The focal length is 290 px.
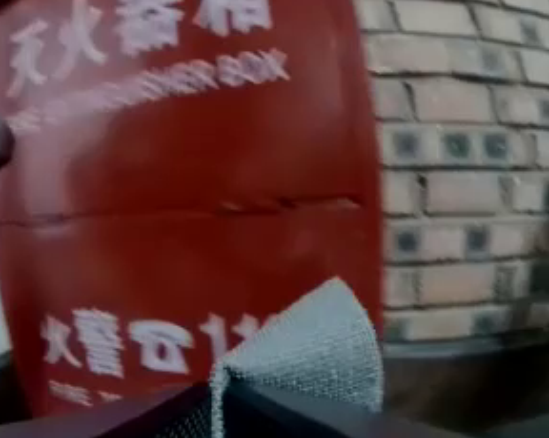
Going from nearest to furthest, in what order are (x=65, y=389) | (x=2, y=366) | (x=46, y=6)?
(x=46, y=6), (x=65, y=389), (x=2, y=366)

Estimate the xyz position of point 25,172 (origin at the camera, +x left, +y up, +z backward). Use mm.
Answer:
(202, 43, -183)

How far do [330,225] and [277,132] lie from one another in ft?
0.212

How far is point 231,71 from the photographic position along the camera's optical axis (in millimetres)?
170

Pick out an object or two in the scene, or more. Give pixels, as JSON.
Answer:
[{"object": "cloth", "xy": [321, 336]}]

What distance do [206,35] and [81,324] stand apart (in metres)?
0.239

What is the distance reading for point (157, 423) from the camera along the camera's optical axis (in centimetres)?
6.7

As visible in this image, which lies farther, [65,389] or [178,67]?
[65,389]

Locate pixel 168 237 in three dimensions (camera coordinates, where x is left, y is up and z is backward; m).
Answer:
(0.070, -0.012, -0.182)

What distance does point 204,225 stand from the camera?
0.590ft

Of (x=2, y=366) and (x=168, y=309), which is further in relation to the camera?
(x=2, y=366)

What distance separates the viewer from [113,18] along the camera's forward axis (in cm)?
16.9

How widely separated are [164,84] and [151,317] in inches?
6.43

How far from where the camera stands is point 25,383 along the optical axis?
20.0 centimetres

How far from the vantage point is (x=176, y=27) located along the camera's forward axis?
0.552ft

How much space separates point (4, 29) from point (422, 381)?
63.8cm

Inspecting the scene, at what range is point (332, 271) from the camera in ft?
0.588

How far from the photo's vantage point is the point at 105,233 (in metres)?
0.184
